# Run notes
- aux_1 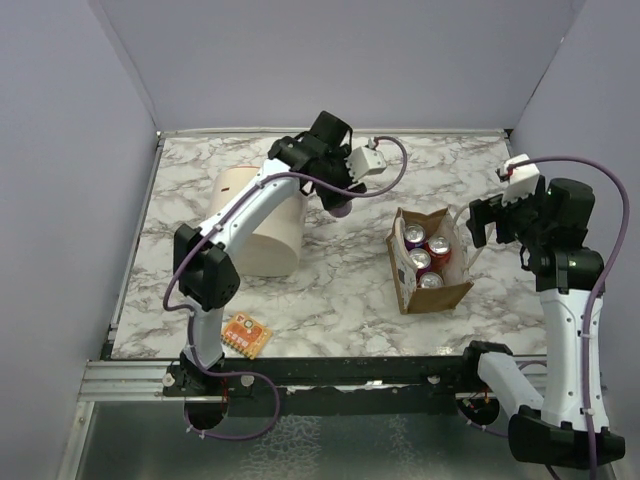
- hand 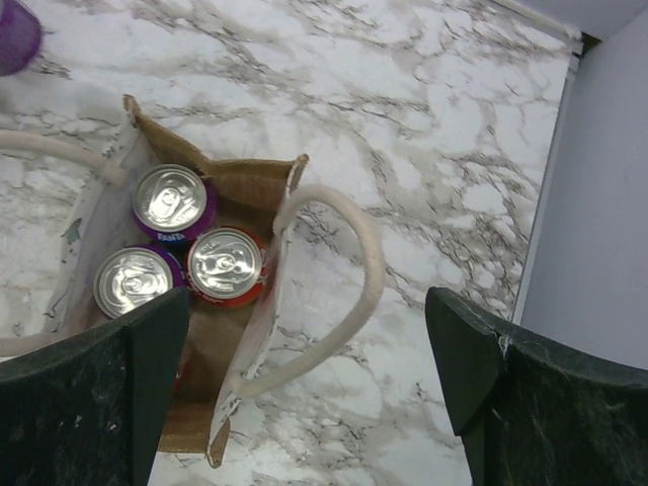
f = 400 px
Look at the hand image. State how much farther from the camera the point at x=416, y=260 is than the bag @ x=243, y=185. 0.121 m
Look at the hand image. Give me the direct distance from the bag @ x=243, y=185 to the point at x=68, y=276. 0.143 m
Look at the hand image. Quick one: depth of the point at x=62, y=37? 0.426 m
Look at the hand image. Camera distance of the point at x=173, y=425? 0.290 m
